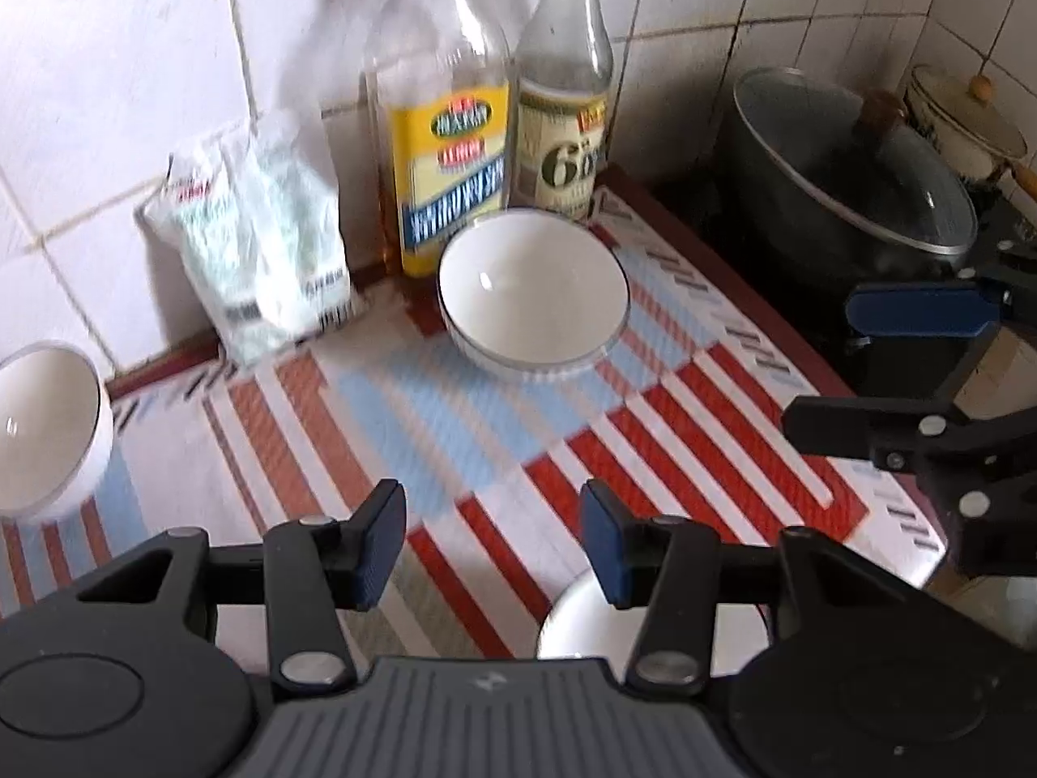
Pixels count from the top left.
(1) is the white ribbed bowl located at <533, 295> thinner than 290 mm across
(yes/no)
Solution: Yes
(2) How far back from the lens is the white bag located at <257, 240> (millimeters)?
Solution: 344
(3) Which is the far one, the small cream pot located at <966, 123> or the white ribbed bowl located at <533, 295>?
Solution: small cream pot
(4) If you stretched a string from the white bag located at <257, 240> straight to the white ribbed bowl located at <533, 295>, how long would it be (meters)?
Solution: 0.182
